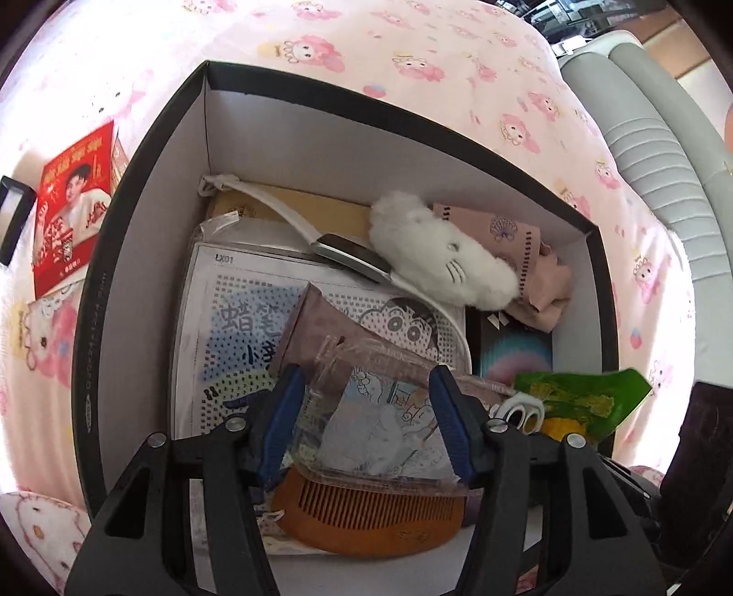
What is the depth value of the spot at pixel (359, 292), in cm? 16.2
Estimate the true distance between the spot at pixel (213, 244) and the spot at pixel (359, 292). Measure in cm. 8.8
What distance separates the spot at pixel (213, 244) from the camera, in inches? 5.5
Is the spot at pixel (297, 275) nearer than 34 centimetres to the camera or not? yes
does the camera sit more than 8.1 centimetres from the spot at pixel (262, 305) yes
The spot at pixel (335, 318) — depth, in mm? 146
